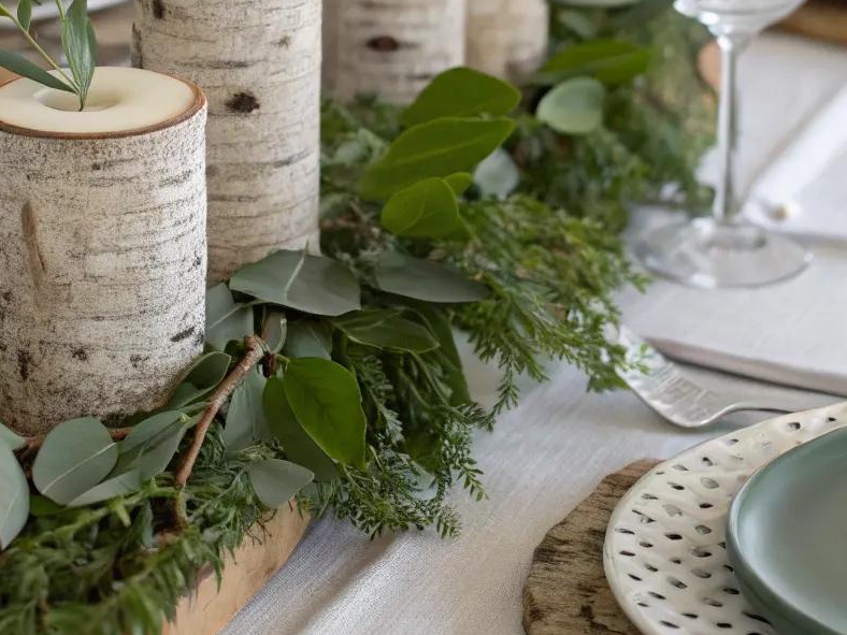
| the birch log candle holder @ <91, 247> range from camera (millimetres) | 937 |
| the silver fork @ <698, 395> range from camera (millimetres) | 1082 |
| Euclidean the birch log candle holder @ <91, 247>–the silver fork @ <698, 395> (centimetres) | 26.5 |
